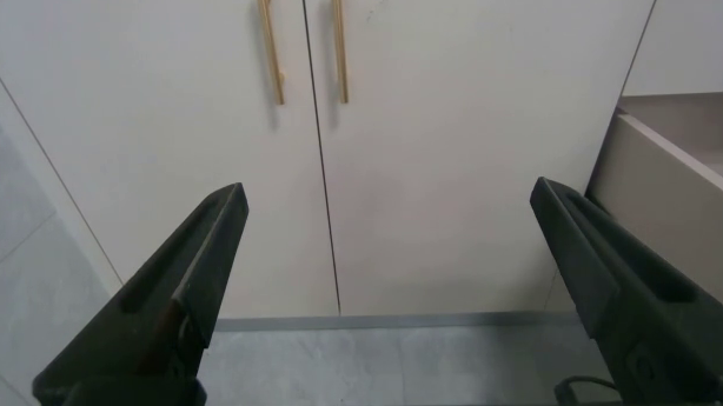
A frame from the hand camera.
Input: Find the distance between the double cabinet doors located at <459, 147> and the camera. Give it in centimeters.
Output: 54.0 centimeters
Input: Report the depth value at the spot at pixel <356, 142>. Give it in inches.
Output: 21.1 inches
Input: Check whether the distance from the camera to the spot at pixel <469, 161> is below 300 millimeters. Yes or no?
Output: No
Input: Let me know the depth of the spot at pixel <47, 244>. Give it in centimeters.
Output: 57.8 centimeters
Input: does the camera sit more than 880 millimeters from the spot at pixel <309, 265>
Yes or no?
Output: No
